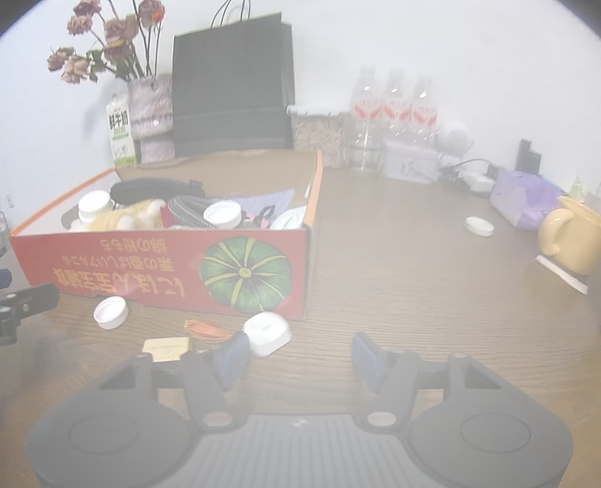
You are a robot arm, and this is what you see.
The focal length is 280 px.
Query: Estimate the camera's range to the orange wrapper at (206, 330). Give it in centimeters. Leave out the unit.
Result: 17.4
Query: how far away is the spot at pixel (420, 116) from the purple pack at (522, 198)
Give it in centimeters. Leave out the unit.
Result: 28.7
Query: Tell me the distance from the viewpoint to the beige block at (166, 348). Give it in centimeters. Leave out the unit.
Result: 15.6
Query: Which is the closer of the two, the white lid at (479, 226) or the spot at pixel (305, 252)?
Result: spot at pixel (305, 252)
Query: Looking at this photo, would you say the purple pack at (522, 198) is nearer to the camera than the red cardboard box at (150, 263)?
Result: Nope.
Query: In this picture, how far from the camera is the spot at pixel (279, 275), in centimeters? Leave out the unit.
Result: 16.9
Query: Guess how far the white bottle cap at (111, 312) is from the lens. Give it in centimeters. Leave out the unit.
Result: 18.3
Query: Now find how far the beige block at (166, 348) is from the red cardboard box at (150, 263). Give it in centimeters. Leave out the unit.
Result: 5.9
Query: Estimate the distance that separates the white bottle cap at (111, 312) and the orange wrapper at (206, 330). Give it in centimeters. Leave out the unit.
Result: 8.9
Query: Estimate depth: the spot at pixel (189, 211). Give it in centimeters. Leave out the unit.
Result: 19.2
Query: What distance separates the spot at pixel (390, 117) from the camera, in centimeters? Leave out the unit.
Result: 49.5
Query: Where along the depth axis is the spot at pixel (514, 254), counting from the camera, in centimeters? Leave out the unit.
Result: 27.3
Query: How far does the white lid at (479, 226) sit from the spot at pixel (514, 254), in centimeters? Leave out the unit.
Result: 6.2
